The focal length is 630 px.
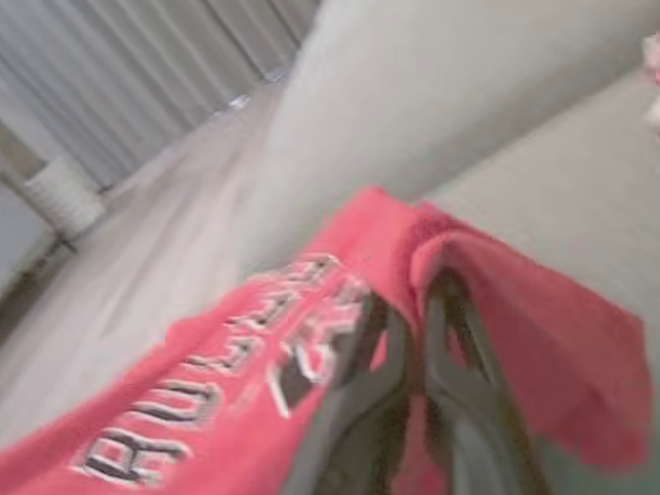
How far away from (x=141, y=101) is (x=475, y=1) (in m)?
3.55

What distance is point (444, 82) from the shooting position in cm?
62.3

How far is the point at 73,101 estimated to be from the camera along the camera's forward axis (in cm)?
405.0

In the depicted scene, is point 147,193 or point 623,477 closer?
point 623,477

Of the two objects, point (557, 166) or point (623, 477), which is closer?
point (623, 477)

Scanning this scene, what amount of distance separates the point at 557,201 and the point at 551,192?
0.01 meters

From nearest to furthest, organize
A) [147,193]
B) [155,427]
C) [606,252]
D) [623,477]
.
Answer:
[623,477] → [606,252] → [155,427] → [147,193]

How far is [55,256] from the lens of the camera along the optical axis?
3.47 metres

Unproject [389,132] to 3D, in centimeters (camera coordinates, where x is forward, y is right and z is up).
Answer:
(62.5, 5.9, 11.5)

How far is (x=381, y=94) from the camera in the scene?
696 mm

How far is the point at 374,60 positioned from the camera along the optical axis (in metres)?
0.81

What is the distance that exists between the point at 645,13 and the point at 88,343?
1.83m

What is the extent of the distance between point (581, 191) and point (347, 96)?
513mm

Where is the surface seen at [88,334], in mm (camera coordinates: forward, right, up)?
(2066, -740, -269)

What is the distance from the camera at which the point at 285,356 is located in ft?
0.90

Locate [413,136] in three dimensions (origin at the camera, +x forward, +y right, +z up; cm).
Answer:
(60.1, 8.1, 10.7)

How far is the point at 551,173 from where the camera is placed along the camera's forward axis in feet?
1.06

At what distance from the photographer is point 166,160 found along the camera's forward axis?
147.58 inches

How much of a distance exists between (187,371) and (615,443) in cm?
22.9

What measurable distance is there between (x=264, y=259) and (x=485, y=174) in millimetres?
323

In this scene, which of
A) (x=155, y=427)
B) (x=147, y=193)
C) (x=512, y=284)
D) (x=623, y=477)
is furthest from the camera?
(x=147, y=193)

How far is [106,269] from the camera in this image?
2.58 metres

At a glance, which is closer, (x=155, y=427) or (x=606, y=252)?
(x=606, y=252)
